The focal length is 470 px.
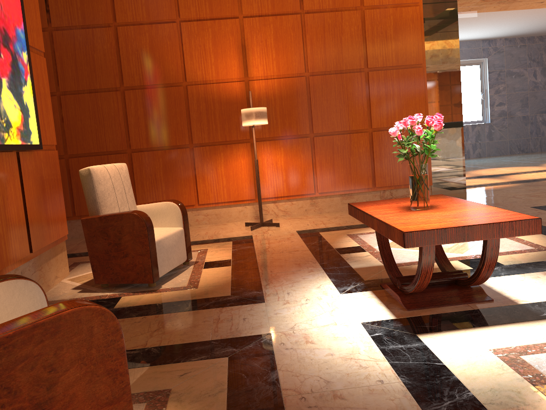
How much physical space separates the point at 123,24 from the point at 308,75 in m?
2.46

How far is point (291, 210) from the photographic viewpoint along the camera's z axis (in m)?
6.43

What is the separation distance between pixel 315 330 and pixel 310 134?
4044 mm

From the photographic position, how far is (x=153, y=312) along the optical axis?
3087mm

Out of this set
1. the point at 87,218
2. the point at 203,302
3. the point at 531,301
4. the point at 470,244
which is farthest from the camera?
the point at 470,244

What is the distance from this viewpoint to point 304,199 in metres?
6.43

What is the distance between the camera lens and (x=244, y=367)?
2.22m

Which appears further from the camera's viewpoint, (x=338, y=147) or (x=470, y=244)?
(x=338, y=147)

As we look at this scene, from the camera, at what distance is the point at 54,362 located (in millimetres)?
1361

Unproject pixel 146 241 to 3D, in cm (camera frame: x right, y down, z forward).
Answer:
(-95, 41, 356)

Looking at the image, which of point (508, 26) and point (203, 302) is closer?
point (203, 302)

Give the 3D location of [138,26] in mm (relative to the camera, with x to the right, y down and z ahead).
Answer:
(-1712, -2021, 6008)

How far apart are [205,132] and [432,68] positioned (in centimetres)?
319

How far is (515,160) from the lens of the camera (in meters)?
12.2

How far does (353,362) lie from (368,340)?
24 cm

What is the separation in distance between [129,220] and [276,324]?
4.96 ft

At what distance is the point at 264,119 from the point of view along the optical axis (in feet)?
17.8

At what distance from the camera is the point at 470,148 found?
14255mm

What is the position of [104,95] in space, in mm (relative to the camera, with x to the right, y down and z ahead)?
(-2160, -1161, 6049)

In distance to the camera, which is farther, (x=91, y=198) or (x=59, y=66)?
(x=59, y=66)

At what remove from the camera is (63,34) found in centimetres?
594

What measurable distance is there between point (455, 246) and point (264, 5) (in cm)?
389

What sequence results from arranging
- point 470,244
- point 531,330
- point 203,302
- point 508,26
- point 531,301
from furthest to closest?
point 508,26, point 470,244, point 203,302, point 531,301, point 531,330
